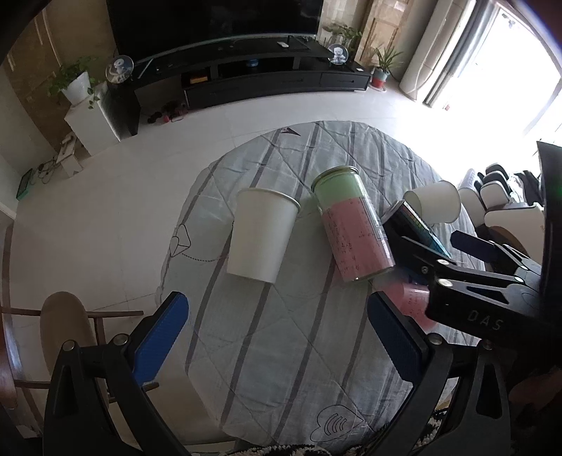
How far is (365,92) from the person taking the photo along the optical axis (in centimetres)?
165.5

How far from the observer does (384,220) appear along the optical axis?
249 mm

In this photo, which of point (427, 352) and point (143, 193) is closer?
point (427, 352)

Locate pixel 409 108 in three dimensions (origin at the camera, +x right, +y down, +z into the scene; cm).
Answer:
(140.8, -129.3, 168.4)

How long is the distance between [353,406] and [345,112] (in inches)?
70.06

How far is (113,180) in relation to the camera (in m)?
1.086

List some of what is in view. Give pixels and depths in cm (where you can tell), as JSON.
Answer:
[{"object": "wooden chair", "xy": [67, 330]}, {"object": "TV stand", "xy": [267, 74], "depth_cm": 123.1}, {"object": "round table", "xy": [281, 368], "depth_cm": 21.0}, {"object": "white paper cup", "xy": [436, 205], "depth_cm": 26.5}, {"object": "pink cup", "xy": [409, 302], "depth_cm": 20.1}]

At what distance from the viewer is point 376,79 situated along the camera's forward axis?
1.663 metres

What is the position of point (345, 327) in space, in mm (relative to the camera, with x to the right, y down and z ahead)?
(84, 117, 235)

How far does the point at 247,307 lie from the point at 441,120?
2851mm

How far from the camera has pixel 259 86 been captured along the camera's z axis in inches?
51.72

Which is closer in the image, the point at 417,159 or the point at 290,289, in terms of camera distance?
the point at 290,289

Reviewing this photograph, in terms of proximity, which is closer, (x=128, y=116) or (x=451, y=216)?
(x=451, y=216)

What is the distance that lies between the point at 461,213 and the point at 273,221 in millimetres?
397

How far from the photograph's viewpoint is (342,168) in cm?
24.5

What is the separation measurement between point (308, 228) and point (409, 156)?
27.9cm

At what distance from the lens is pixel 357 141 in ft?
1.144

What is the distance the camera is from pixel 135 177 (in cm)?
110.7
